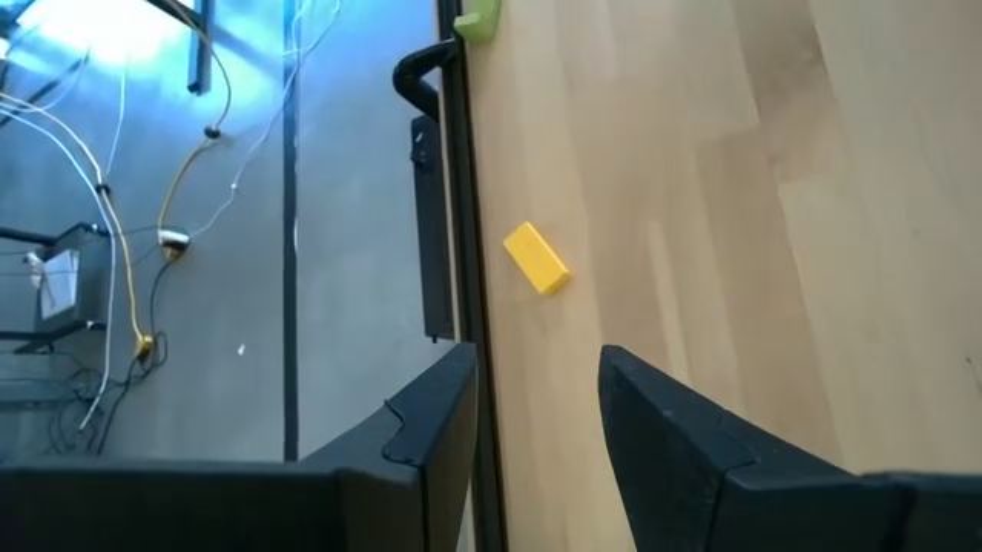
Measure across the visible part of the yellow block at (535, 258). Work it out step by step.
Physical size ≈ 6.1 cm
Edge pixels: (514, 232), (558, 286)
Size in pixels = √((558 - 514)² + (286 - 232)²) = 70 px
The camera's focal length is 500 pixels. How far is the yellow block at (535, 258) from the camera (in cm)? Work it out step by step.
Distance from the camera = focal length · physical size / size in pixels = 500 · 6.1 / 70 = 43.6 cm
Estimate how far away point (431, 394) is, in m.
0.079
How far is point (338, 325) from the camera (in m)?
1.684
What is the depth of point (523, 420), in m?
0.409
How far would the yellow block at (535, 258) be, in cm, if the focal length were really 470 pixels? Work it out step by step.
Distance from the camera = focal length · physical size / size in pixels = 470 · 6.1 / 70 = 41.0 cm
